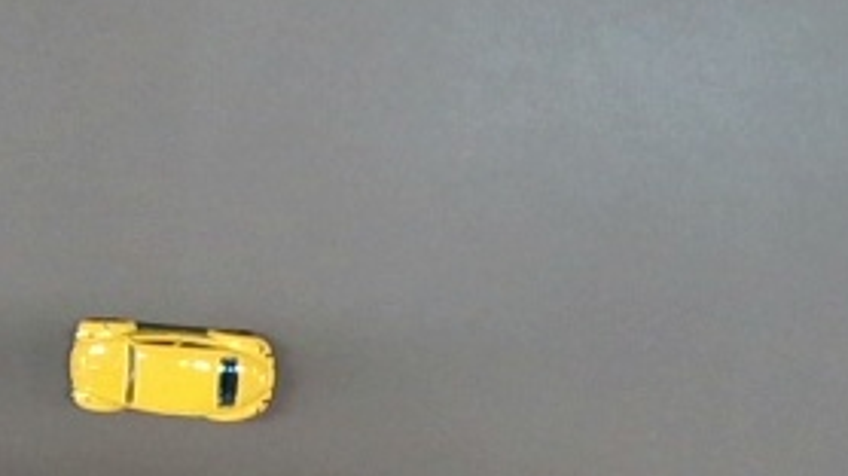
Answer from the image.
Could you tell me how long the yellow beetle car is in the real world (cm)? No need to be exact. Number only.
Answer: 10
Would the yellow beetle car go between two walls 2.1 cm apart?
Answer: No
I'd like the distance from the camera to the yellow beetle car. [cm] No need to be exact. Number only.
Answer: 59
